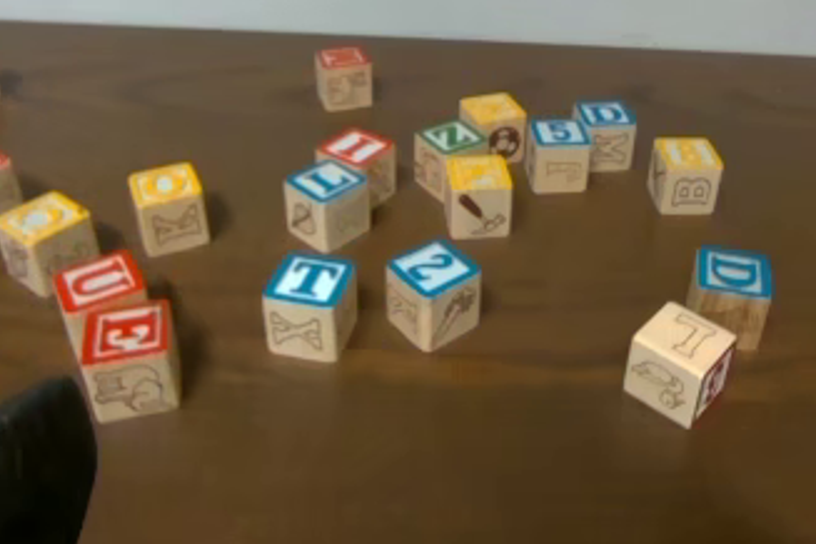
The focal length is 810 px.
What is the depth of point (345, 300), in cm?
32.4
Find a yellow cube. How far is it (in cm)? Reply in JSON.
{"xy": [165, 188], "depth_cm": 37.8}
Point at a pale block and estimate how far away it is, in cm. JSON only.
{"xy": [682, 348], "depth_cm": 30.6}
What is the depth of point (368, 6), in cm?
61.4
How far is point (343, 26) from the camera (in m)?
0.622
